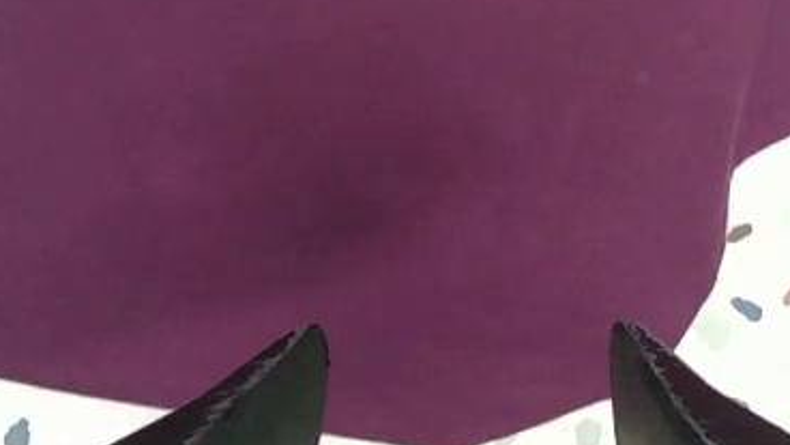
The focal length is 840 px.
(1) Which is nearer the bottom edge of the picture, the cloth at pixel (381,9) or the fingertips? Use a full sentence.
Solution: The fingertips are closer to the bottom edge than the cloth at pixel (381,9).
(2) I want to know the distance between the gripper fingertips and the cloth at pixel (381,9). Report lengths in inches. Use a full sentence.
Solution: Measured from the fingertips, the cloth is 4.2 in away.
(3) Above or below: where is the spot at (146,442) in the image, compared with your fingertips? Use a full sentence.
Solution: The spot at (146,442) appears below the fingertips in the image.
